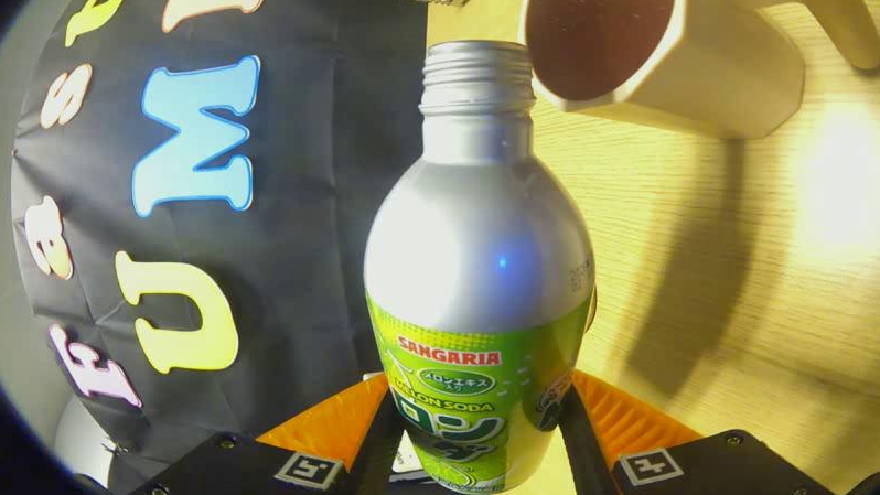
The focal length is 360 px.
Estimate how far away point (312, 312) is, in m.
0.62
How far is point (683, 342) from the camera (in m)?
0.19
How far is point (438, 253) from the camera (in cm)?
7.6
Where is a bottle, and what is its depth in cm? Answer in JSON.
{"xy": [475, 283], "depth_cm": 7.5}
